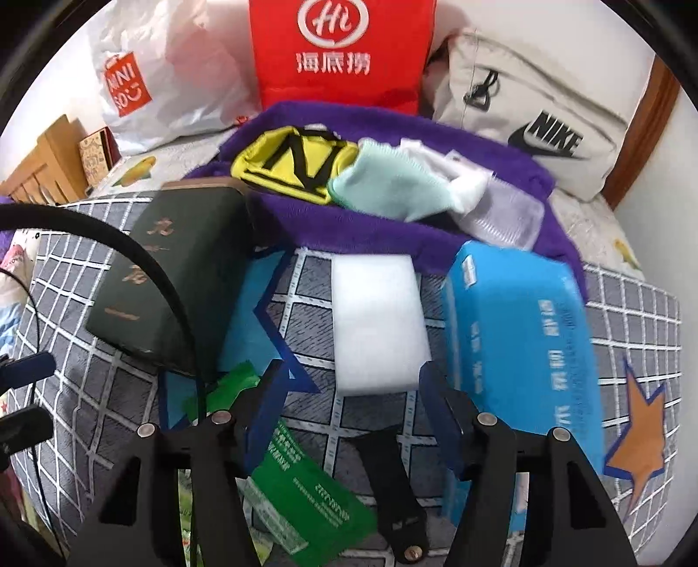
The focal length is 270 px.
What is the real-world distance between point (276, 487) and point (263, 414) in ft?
0.240

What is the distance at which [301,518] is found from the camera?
0.107 meters

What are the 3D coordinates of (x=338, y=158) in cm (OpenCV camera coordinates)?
(-1.3, -11.5, 20.1)

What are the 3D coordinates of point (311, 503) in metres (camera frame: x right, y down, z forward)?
(-0.023, 0.111, 0.112)

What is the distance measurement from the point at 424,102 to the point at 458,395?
1.224 feet

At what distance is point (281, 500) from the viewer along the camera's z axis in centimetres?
11.1

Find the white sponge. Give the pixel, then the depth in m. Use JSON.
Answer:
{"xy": [377, 325], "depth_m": 0.136}

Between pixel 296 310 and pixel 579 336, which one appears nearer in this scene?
pixel 579 336

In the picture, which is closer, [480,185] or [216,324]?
[216,324]

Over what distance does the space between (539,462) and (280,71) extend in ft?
1.419

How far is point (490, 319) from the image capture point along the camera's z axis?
0.384 feet

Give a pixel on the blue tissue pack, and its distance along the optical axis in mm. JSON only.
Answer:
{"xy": [523, 349], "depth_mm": 107}

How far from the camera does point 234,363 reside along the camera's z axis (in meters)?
0.153

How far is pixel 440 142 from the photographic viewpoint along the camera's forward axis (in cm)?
27.7

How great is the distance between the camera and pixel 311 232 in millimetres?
183

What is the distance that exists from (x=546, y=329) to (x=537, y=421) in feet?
0.157

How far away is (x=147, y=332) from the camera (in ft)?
0.321

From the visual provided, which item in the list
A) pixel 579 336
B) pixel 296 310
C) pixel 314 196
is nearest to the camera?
pixel 579 336

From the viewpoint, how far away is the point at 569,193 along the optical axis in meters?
0.292
